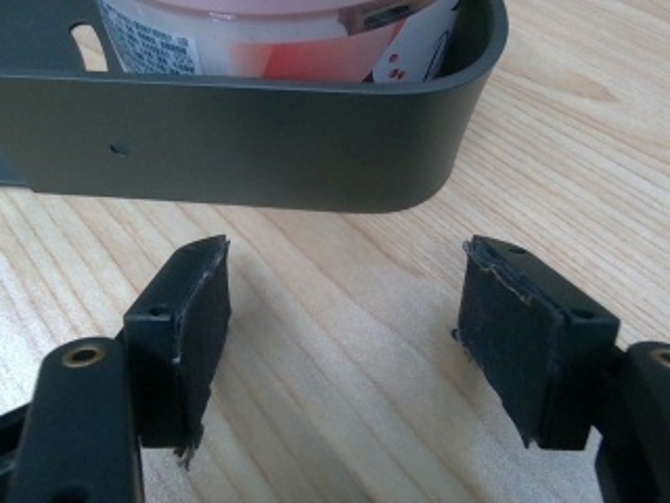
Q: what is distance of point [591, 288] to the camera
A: 0.118 meters
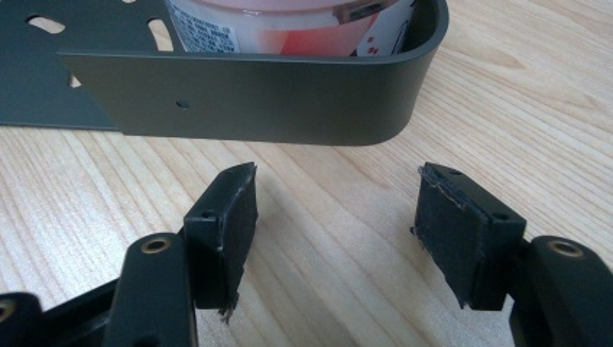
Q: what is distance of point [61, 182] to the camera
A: 0.118 meters
